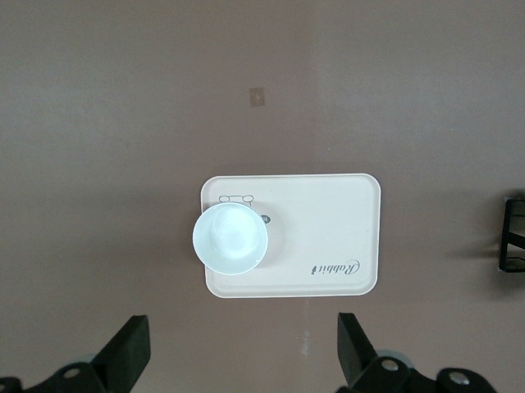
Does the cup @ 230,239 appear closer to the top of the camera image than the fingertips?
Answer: yes
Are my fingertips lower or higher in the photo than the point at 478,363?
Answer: higher
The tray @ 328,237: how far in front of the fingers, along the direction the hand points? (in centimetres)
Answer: 39.5 centimetres
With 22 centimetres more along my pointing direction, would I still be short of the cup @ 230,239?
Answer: yes
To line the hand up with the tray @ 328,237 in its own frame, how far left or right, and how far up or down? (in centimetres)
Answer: 12.1 centimetres to the right, then 3.9 centimetres down
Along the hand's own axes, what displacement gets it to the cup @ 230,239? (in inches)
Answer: 1.9 inches to the left, then 1.5 inches down, then 15.0 inches forward
